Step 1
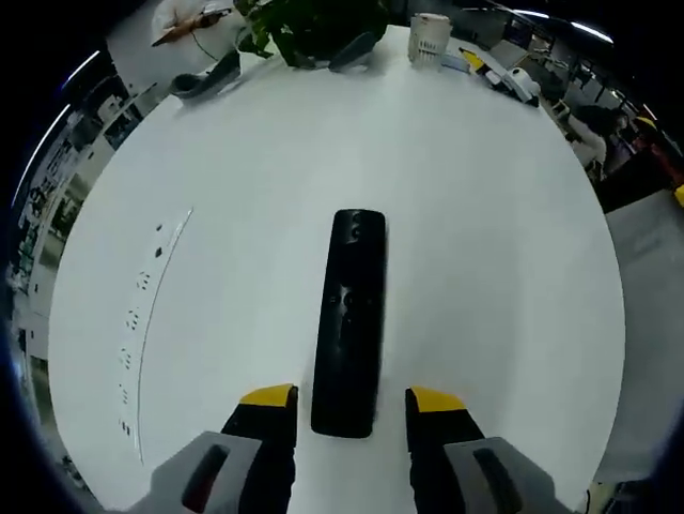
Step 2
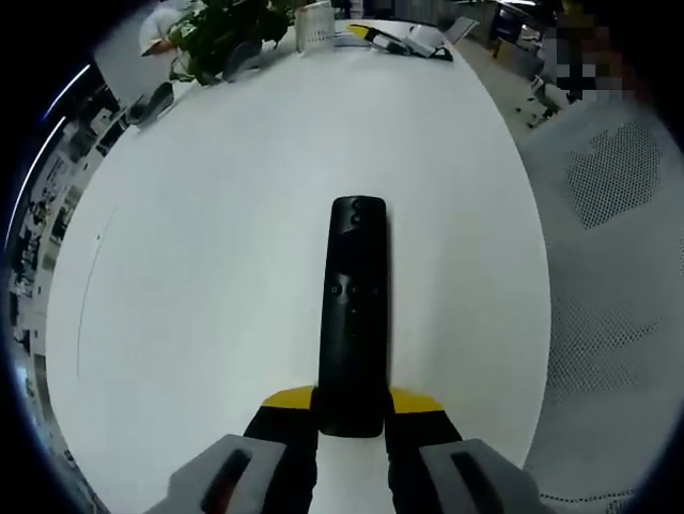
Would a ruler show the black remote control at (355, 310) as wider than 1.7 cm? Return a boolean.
true

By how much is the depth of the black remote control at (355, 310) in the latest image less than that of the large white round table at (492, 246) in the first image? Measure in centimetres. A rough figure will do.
5 cm

